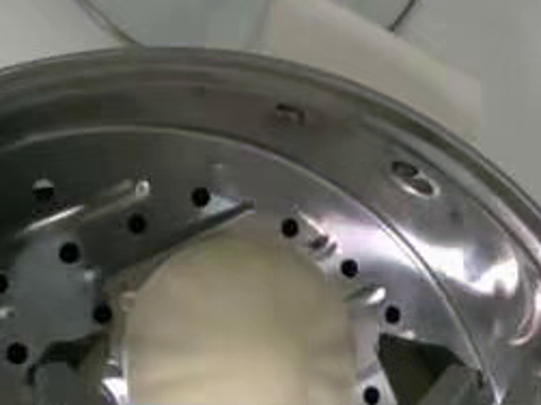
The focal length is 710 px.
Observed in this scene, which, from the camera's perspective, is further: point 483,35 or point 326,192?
point 483,35

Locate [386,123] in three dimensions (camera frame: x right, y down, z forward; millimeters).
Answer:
(37, -26, 232)

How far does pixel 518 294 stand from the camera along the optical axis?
9.73 inches

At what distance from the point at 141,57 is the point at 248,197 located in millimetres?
66

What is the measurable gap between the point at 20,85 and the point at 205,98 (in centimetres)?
5.9

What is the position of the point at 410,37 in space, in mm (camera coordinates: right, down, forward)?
(88, -105, 455)

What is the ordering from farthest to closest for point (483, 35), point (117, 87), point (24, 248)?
point (483, 35) → point (24, 248) → point (117, 87)

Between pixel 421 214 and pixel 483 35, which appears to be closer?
pixel 421 214

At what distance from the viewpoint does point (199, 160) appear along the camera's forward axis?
24.5 centimetres

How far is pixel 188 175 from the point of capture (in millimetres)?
246

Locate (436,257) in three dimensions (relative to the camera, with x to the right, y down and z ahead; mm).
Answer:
(57, 19, 253)

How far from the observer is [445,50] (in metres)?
0.464

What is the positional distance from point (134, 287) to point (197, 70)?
79 millimetres

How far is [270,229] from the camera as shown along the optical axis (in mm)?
252

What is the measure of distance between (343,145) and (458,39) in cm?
26.3

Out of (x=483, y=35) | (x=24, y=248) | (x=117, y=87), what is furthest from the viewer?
(x=483, y=35)

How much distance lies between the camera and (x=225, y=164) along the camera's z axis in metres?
0.247

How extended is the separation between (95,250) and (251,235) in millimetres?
55

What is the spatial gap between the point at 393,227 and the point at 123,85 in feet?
0.347

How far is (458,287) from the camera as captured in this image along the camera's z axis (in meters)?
0.254

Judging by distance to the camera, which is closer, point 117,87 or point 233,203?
point 117,87

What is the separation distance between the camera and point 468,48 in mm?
471

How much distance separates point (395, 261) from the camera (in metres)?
0.255
